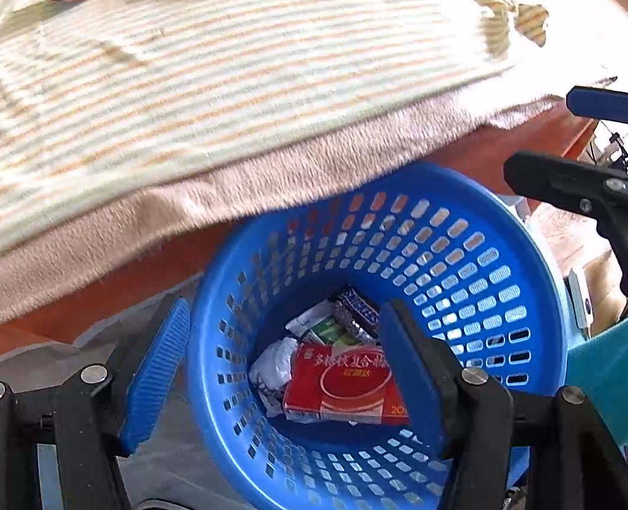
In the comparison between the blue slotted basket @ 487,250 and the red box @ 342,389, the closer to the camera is the blue slotted basket.
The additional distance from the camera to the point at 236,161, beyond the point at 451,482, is 0.11 metres.
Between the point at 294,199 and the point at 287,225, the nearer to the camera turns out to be the point at 294,199.
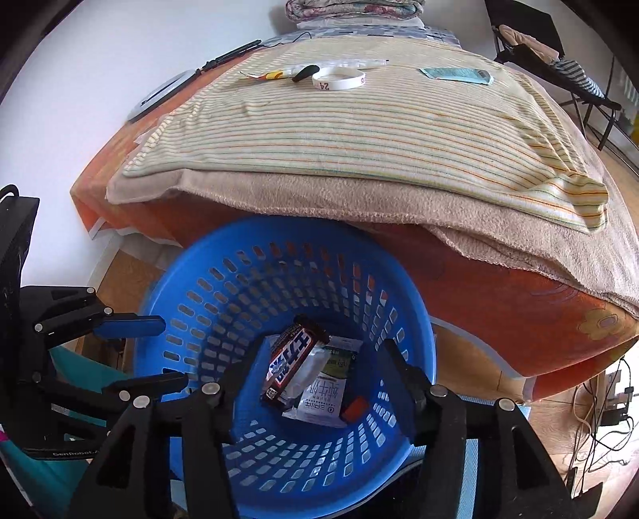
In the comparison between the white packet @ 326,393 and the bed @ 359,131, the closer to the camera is the bed.
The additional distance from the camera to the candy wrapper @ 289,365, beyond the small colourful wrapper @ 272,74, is 0.11 metres.
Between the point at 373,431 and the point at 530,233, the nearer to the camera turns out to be the point at 530,233.
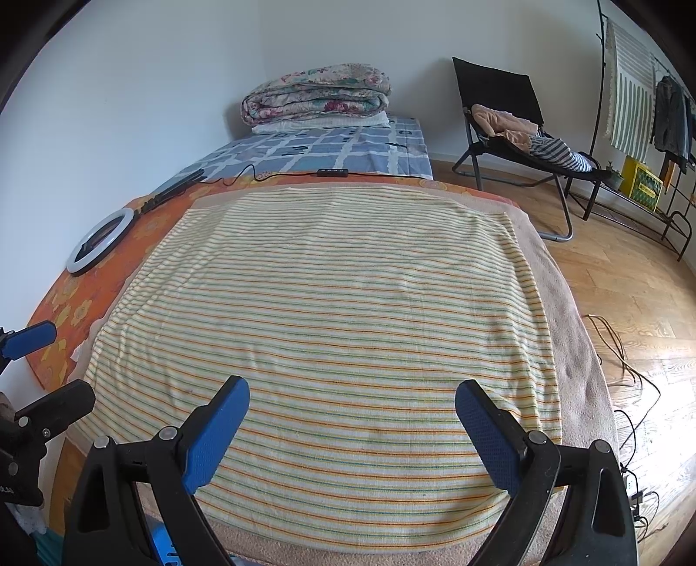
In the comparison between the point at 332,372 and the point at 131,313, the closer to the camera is the point at 332,372.
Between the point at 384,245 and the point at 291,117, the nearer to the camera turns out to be the point at 384,245.
